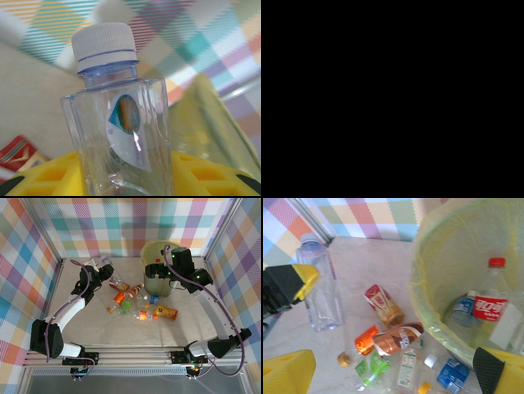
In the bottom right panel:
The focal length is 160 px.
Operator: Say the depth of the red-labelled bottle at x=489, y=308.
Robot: 0.316 m.
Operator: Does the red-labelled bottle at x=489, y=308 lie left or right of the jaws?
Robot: Right.
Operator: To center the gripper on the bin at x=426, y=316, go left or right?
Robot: Right.
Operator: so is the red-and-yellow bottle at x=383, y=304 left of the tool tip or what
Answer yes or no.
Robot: Yes.
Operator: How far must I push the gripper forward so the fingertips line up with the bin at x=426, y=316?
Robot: 0.086 m.
